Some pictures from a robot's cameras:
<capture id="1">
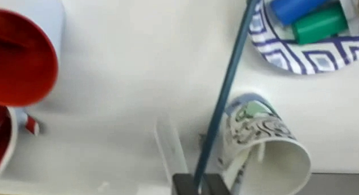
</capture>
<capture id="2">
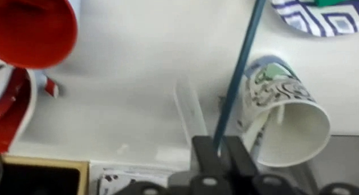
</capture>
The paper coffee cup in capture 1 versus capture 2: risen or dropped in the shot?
Dropped
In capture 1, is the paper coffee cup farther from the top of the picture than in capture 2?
Yes
